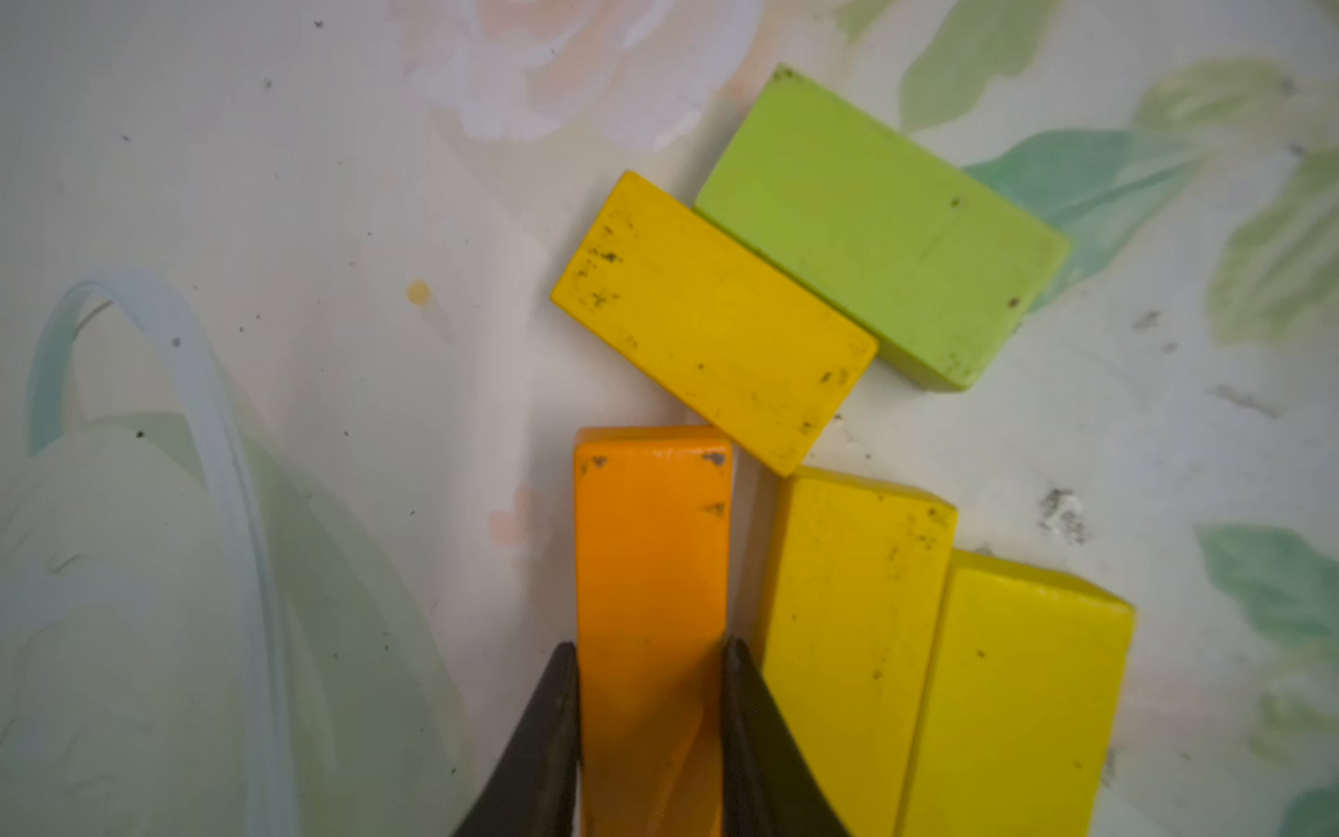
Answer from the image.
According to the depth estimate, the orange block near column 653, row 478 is 8.7 cm from the camera.
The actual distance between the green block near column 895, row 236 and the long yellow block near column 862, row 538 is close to 5.5 cm.
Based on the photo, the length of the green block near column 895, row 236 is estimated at 6.3 cm.
